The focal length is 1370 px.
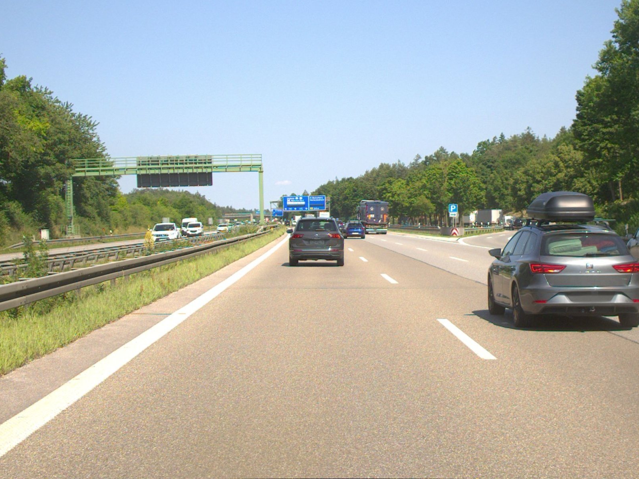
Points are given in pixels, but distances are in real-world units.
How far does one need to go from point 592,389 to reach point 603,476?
414 cm

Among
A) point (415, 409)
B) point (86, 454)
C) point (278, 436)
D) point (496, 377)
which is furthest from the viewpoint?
point (496, 377)

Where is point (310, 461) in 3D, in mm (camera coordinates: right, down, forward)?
(-53, 1363, 8470)

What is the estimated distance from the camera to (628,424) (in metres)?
10.0

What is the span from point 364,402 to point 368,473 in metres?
3.06

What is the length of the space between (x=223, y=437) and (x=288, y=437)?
454 mm

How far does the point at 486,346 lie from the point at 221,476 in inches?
333

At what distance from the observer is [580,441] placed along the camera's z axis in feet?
30.2

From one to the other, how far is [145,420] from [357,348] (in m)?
5.98

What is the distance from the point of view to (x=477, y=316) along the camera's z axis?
20769 millimetres

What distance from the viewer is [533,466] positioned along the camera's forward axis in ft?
27.3

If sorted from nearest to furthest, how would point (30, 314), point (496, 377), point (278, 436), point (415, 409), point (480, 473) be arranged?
point (480, 473) < point (278, 436) < point (415, 409) < point (496, 377) < point (30, 314)

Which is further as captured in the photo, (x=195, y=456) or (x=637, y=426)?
(x=637, y=426)

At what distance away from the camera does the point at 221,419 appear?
10321mm

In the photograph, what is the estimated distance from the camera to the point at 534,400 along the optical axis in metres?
11.3

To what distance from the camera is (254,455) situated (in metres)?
8.68

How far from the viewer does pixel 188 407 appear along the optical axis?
423 inches

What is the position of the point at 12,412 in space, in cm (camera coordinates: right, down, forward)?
(-234, 132, 1049)

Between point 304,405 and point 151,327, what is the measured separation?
7.98 meters

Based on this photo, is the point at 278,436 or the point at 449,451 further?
the point at 278,436

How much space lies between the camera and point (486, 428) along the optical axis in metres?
9.88

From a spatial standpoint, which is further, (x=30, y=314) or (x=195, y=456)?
(x=30, y=314)

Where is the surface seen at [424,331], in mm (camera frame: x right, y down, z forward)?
(1393, 1211, 18163)
